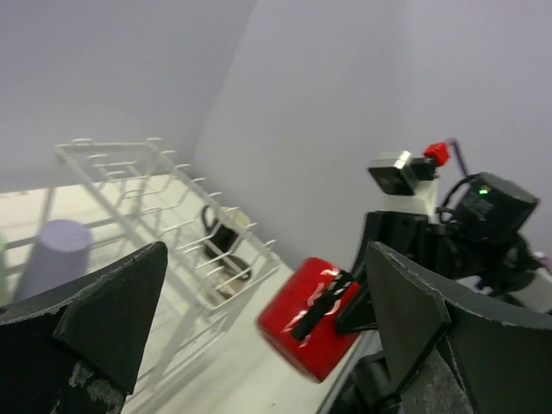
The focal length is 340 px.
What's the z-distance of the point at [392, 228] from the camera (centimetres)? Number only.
32.9

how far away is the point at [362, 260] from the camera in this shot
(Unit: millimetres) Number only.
314

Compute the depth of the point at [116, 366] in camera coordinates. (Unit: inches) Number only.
4.0

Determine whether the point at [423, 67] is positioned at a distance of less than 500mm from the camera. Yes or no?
no

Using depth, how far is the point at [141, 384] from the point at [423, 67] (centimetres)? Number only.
80.1

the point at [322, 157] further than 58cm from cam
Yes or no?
yes

